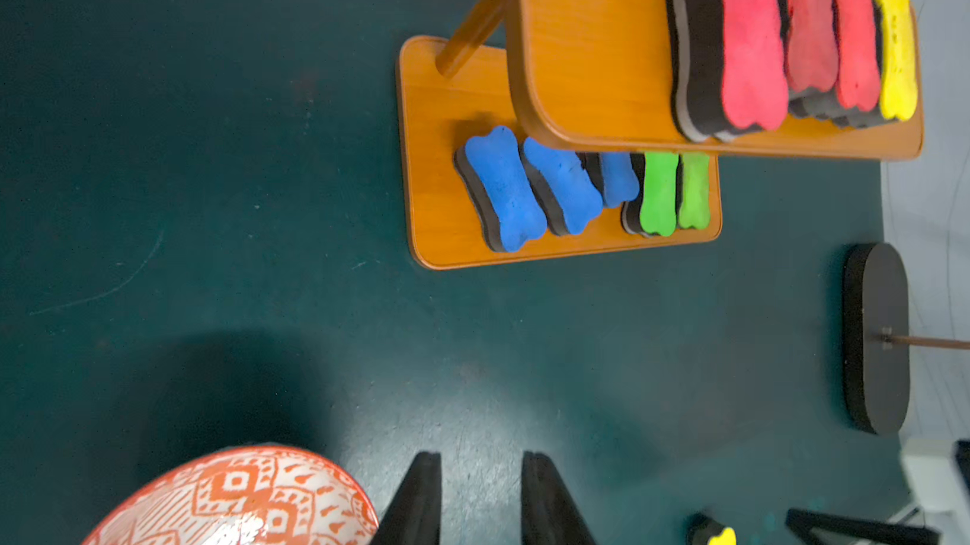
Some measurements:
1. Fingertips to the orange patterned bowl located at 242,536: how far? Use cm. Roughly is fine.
Approx. 17 cm
